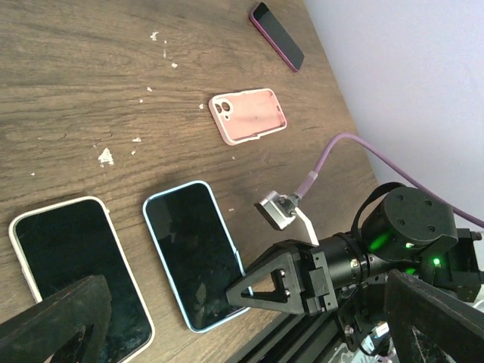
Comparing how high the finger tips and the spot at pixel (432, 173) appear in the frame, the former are lower.
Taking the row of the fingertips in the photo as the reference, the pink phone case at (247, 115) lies above it.
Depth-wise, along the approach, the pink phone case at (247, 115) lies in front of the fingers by 40 cm.
